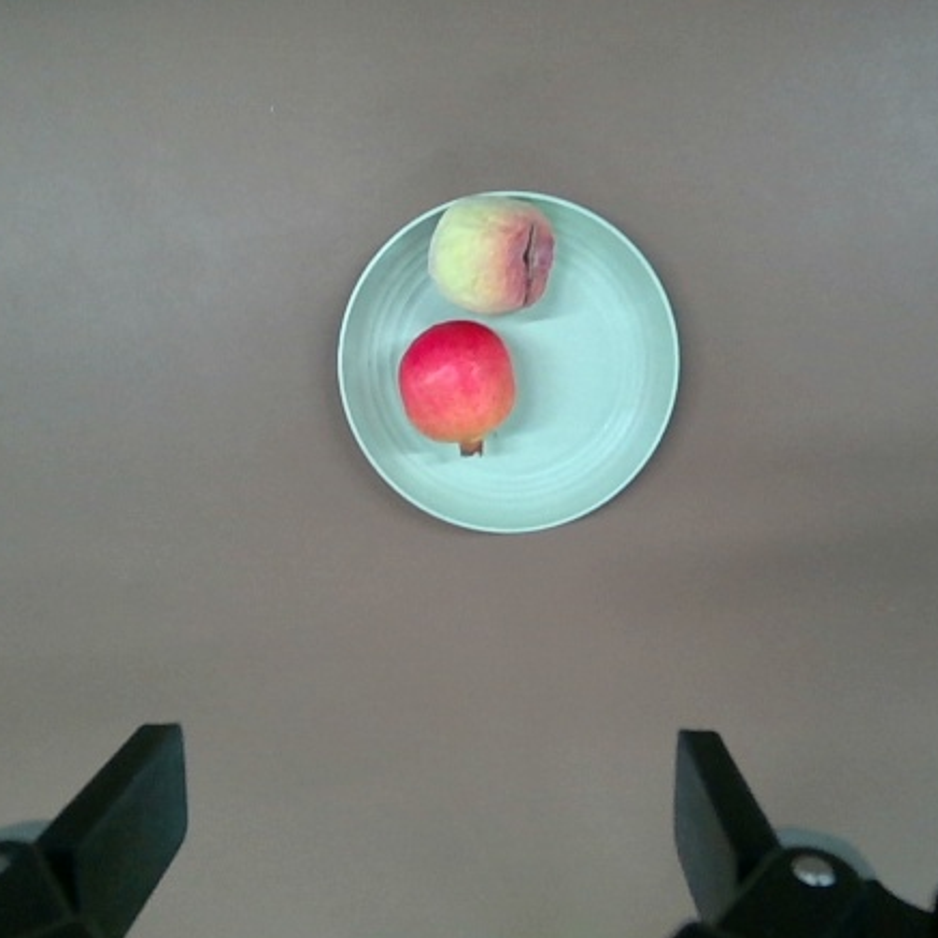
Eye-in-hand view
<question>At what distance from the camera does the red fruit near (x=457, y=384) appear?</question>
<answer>49.7 centimetres.</answer>
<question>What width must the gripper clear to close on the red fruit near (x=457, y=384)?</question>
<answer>7.3 centimetres.</answer>
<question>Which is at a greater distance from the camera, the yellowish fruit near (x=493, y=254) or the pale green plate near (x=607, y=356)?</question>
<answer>The pale green plate.</answer>
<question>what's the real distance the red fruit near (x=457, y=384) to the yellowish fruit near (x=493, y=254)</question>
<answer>7.9 centimetres.</answer>
